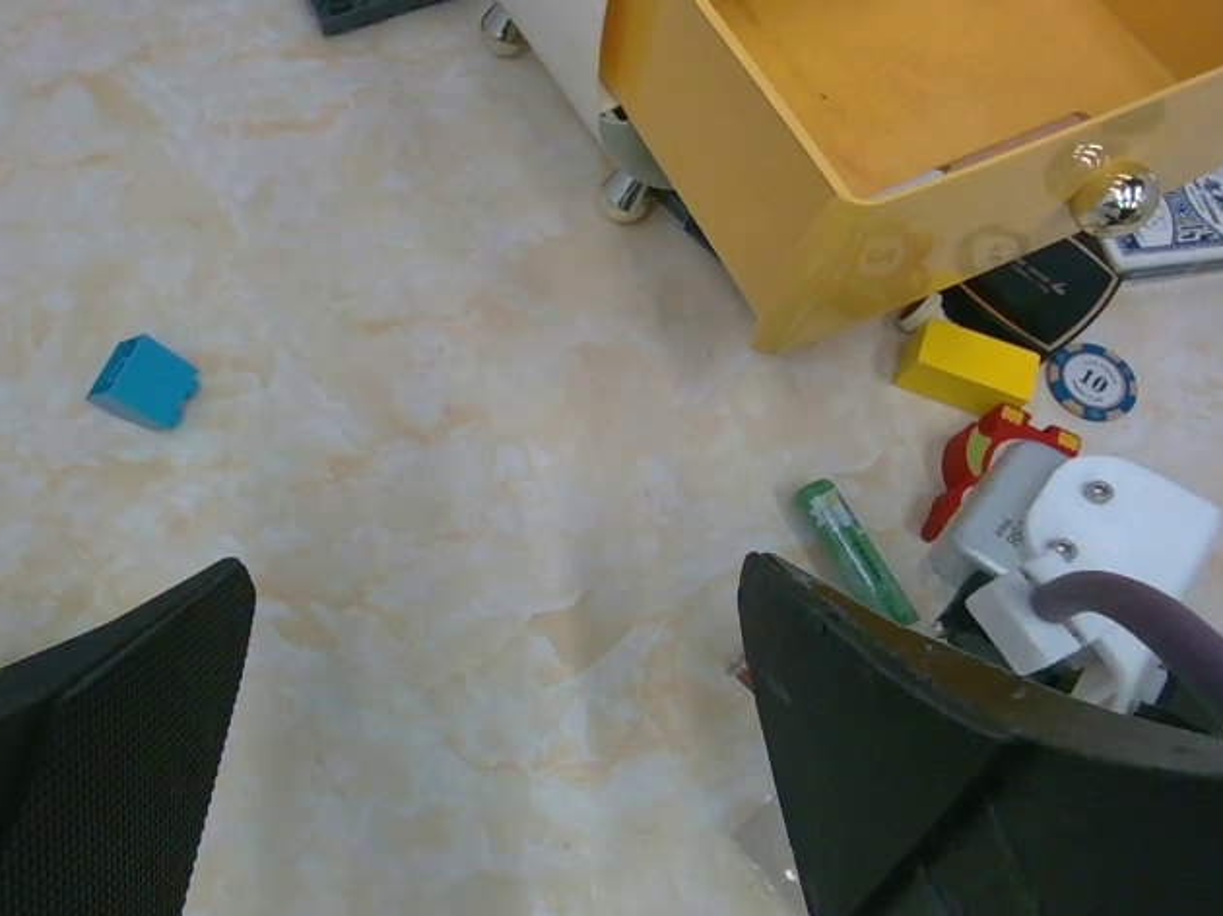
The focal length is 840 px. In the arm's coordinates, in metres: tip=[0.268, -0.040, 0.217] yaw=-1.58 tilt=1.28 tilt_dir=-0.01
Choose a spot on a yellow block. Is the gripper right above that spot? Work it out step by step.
Yellow block: at (965, 365)
Spot straight below the gripper: (494, 718)
Gap right in the image: about 0.206 m
Gap up in the image: about 0.145 m
Image right, in the arm's axes = (cos(yaw), sin(yaw)) = (cos(-1.58), sin(-1.58)) = (-0.009, -1.000)
Image up, in the arm's axes = (-sin(yaw), cos(yaw)) = (1.000, -0.009)
Move = gap right * image right + gap up * image up = 0.206 * (-0.009, -1.000) + 0.145 * (1.000, -0.009) = (0.143, -0.207) m
Goal = tip + move = (0.268, -0.040) + (0.143, -0.207) = (0.411, -0.247) m
Distance to move = sqrt(0.143^2 + (-0.207)^2) = 0.252 m
Lined up (within 0.02 m)? 0.252 >= 0.02, so no
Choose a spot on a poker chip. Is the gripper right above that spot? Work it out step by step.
Poker chip: at (1093, 381)
Spot straight below the gripper: (494, 718)
Gap right in the image: about 0.279 m
Gap up in the image: about 0.149 m
Image right, in the arm's axes = (cos(yaw), sin(yaw)) = (cos(-1.58), sin(-1.58)) = (-0.009, -1.000)
Image up, in the arm's axes = (-sin(yaw), cos(yaw)) = (1.000, -0.009)
Move = gap right * image right + gap up * image up = 0.279 * (-0.009, -1.000) + 0.149 * (1.000, -0.009) = (0.146, -0.280) m
Goal = tip + move = (0.268, -0.040) + (0.146, -0.280) = (0.414, -0.320) m
Distance to move = sqrt(0.146^2 + (-0.280)^2) = 0.316 m
Lined up (within 0.02 m)? 0.316 >= 0.02, so no
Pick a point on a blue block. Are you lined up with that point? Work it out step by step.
Blue block: at (142, 381)
Spot straight below the gripper: (494, 718)
Gap right in the image: about -0.152 m
Gap up in the image: about 0.136 m
Image right, in the arm's axes = (cos(yaw), sin(yaw)) = (cos(-1.58), sin(-1.58)) = (-0.009, -1.000)
Image up, in the arm's axes = (-sin(yaw), cos(yaw)) = (1.000, -0.009)
Move = gap right * image right + gap up * image up = -0.152 * (-0.009, -1.000) + 0.136 * (1.000, -0.009) = (0.137, 0.151) m
Goal = tip + move = (0.268, -0.040) + (0.137, 0.151) = (0.405, 0.111) m
Distance to move = sqrt(0.137^2 + 0.151^2) = 0.204 m
Lined up (within 0.02 m)? 0.204 >= 0.02, so no
